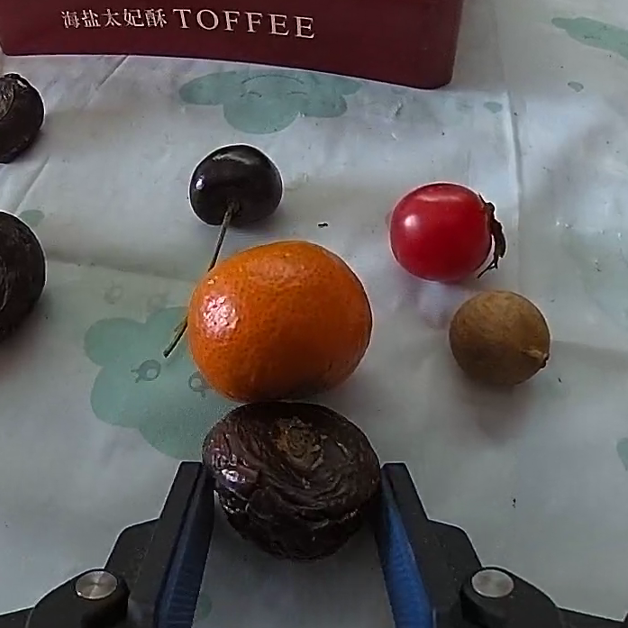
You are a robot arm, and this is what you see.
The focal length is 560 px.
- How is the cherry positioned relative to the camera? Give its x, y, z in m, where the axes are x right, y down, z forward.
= (-0.016, -0.044, 0.156)
